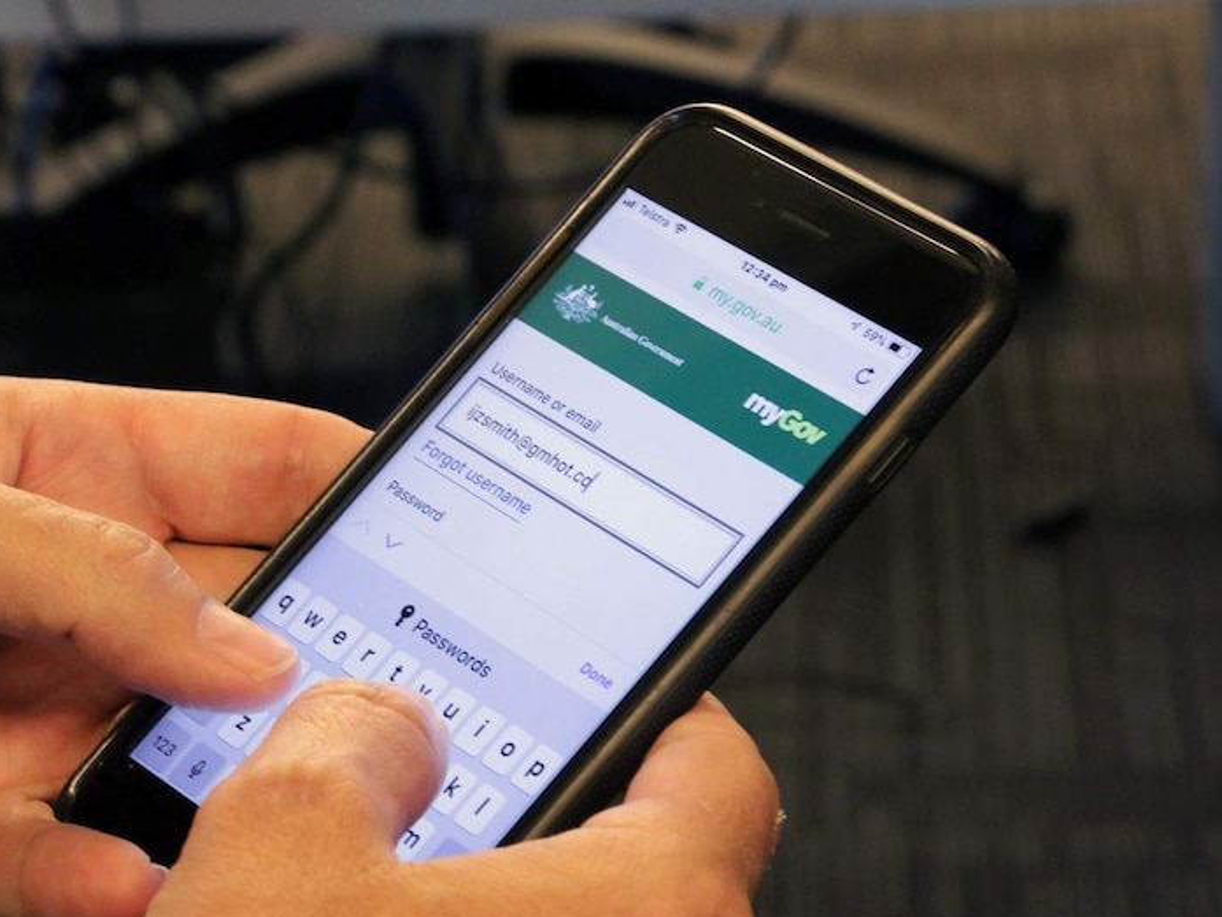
1. Is the separation between the black phone case located at 731,604 and the camera under 7 inches?
No
2. what is distance between the black phone case located at 731,604 and the smartphone located at 605,477
[inches] Answer in a sentence.
That's roughly 1.1 inches.
3. Is the smartphone located at 605,477 nearer than 30 inches to the camera or not?
Yes
4. From where this photo was taken, how far away is the point at 514,749 (inches)? Tell me briefly.
About 14.6 inches.
5. How far away does the point at 563,635 sit from the point where this was shot (inches)? Tell me briefly.
Roughly 14.7 inches from the viewpoint.
6. The point at 497,395 is how far from the camera (inches)? Tell me briefly.
15.3 inches.
